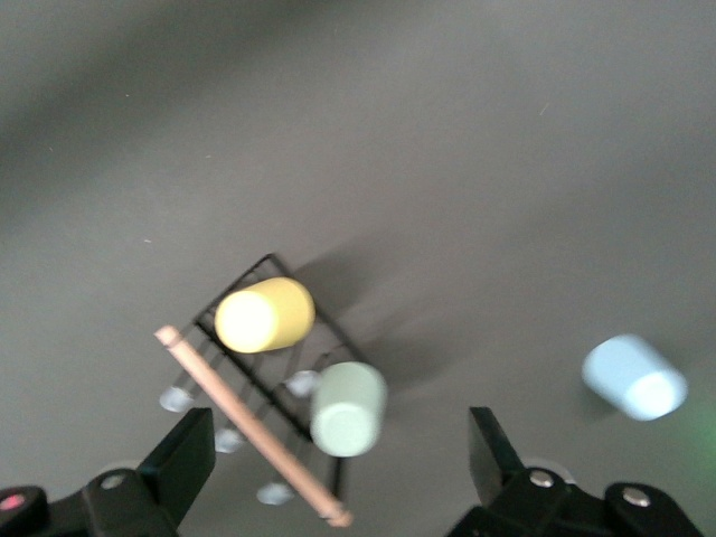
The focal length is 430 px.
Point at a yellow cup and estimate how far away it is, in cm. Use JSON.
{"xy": [263, 314], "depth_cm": 39.2}
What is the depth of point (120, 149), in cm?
50.2
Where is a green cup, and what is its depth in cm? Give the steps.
Position in the image: (347, 407)
Opposite edges: (348, 361), (348, 457)
Size in pixels = 457 - 361 = 96 px
Physical size ≈ 9.8 cm
Distance from the camera = focal length * physical size / size in pixels = 430 * 9.8 / 96 = 43.9 cm
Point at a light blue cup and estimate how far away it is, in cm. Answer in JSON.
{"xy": [634, 378], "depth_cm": 47.8}
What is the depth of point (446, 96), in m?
0.488
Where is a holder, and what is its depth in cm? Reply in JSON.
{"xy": [263, 369], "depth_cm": 56.5}
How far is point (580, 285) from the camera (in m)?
0.538
